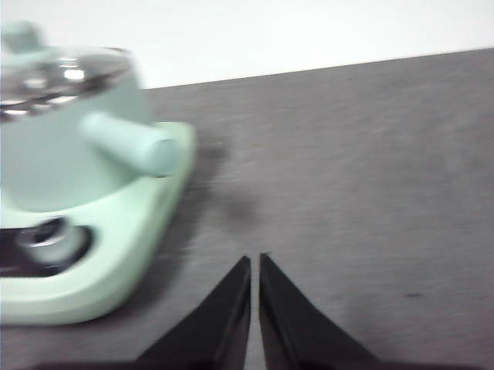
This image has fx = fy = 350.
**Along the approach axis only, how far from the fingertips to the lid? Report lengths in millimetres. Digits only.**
193

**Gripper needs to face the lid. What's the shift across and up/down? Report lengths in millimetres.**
171 to the left; 50 up

